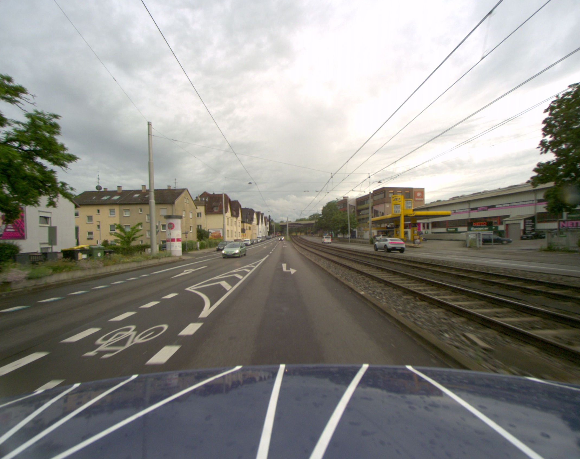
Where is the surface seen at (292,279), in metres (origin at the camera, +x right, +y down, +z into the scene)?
(0.08, 2.13, 10.38)

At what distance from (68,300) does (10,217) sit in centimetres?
1265

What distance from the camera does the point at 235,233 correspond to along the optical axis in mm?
72415

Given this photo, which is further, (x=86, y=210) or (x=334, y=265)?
(x=86, y=210)

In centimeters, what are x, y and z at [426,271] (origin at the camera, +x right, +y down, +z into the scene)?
(658, 205, 1207)

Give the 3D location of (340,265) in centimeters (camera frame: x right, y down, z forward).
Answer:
(318, 230, 1570)

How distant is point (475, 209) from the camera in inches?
2323

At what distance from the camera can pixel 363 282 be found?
989 cm

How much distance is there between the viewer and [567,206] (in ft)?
54.9

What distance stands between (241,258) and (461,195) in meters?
71.7

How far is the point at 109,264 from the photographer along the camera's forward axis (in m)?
13.6

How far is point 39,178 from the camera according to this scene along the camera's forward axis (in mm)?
12992

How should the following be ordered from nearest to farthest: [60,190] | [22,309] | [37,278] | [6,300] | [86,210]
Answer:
[22,309]
[6,300]
[37,278]
[60,190]
[86,210]

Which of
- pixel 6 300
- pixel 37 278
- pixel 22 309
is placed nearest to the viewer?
pixel 22 309

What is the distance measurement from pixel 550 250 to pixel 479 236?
22.3 ft

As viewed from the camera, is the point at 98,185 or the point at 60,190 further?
the point at 98,185

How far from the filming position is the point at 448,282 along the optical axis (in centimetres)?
963

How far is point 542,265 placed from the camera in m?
15.2

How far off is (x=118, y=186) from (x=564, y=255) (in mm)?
59610

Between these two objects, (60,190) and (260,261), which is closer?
(60,190)

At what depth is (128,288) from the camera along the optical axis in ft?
30.6

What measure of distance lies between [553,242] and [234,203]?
227ft

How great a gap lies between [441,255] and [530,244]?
19692 mm
